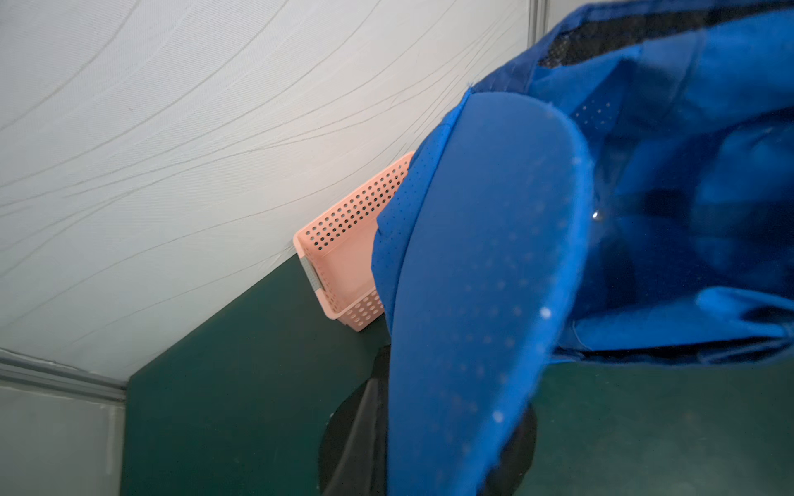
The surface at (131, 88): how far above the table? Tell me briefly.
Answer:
The surface at (131, 88) is 35.1 centimetres above the table.
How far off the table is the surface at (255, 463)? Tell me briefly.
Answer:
Relative to the table, the height of the surface at (255, 463) is 0.0 centimetres.
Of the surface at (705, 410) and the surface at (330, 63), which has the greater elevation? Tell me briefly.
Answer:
The one that's higher is the surface at (330, 63).
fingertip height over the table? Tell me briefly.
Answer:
The fingertips are 31.5 centimetres off the table.
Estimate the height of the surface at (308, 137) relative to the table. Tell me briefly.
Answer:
The surface at (308, 137) is 17.4 centimetres above the table.
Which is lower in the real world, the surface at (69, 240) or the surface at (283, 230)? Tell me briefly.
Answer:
The one that's lower is the surface at (283, 230).
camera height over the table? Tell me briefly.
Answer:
The lens's height over the table is 41.7 centimetres.
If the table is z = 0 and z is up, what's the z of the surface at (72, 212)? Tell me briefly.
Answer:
Measured up from the table, the surface at (72, 212) is at 28.2 centimetres.
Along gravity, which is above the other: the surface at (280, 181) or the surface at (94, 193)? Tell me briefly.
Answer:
The one that's higher is the surface at (94, 193).
